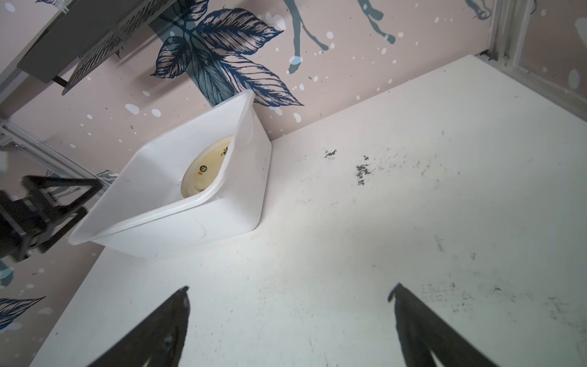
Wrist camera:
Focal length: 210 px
Q1. Estimate the distance from the camera to the spot at pixel (71, 158).
A1. 26.6 in

Q2. Estimate the distance from the camera to the spot at pixel (158, 50).
A2. 18.6 in

Q3. Estimate the distance from the camera to the spot at pixel (166, 346).
A3. 3.1 in

Q4. Estimate the distance from the camera to the spot at pixel (482, 187).
A4. 10.8 in

Q5. Estimate the distance from the camera to the spot at pixel (445, 146).
A5. 13.2 in

Q6. Estimate the distance from the camera to the spot at pixel (108, 241).
A6. 16.4 in

